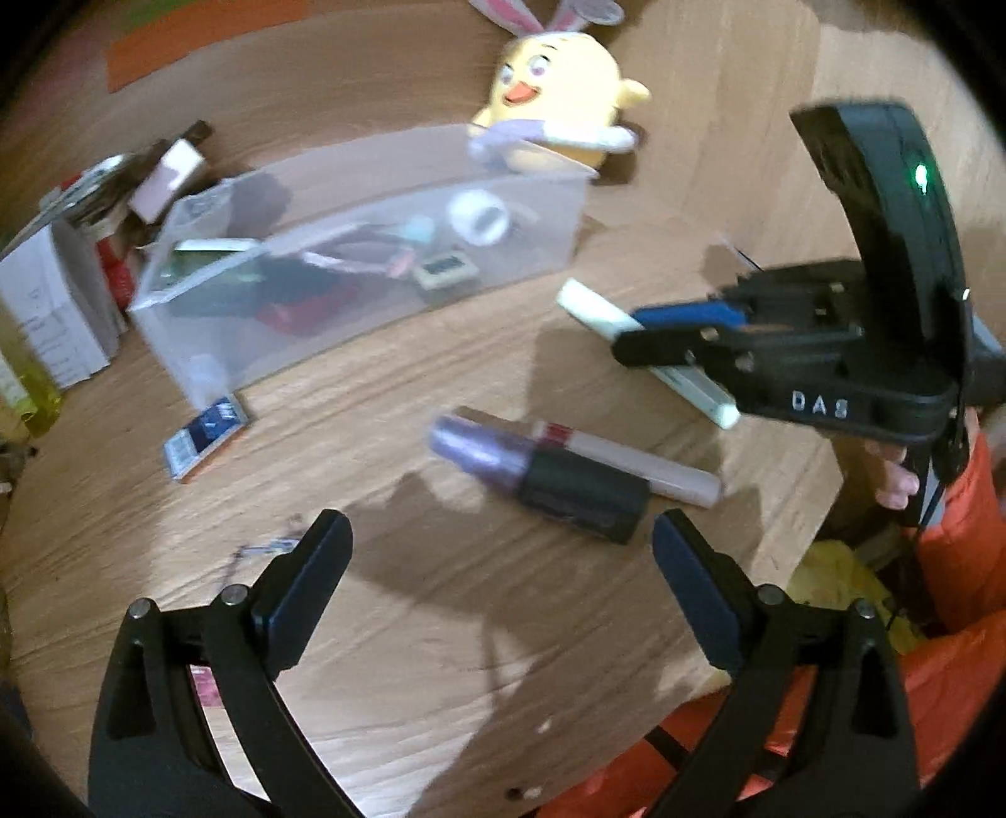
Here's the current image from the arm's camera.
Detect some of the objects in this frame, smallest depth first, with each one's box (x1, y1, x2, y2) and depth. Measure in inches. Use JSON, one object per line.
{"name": "black and purple tube", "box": [429, 415, 650, 544], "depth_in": 5.0}
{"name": "clear plastic bin", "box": [130, 125, 594, 410], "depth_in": 5.3}
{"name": "white tube", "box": [533, 421, 723, 508], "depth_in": 5.7}
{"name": "white tape roll", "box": [448, 189, 511, 247], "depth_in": 7.3}
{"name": "white tube", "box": [543, 121, 636, 154], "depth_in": 11.2}

